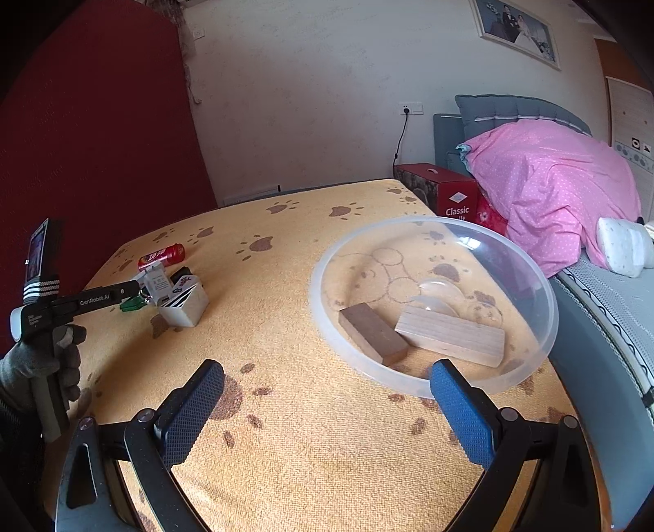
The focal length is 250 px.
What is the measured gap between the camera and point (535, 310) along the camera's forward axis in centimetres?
17.2

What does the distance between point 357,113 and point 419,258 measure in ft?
4.853

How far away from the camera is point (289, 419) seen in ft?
0.519

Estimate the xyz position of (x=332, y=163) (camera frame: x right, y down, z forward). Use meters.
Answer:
(0.026, -0.814, 1.496)

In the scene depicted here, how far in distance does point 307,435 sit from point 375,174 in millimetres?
1675

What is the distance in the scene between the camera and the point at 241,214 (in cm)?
47.6

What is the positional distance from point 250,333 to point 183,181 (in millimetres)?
1238

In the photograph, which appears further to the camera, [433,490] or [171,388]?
[171,388]

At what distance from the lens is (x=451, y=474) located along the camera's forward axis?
0.357ft

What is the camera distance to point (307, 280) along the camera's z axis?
276 mm

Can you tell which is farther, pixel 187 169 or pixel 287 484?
pixel 187 169

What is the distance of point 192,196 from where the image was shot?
117.3cm

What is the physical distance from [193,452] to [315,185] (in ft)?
5.407

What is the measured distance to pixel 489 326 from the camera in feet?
0.565

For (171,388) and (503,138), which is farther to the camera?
(503,138)

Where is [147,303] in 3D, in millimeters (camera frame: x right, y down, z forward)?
(-247, 19, 280)

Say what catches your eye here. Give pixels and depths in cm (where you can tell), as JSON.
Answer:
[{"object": "dark wooden block", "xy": [372, 332], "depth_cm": 18.7}, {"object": "red box", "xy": [442, 192], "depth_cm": 109.7}, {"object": "clear bowl", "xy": [531, 266]}, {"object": "light wooden block", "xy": [450, 336], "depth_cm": 17.3}, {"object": "pink quilt", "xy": [552, 184]}]

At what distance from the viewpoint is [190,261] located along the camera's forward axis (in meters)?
0.359
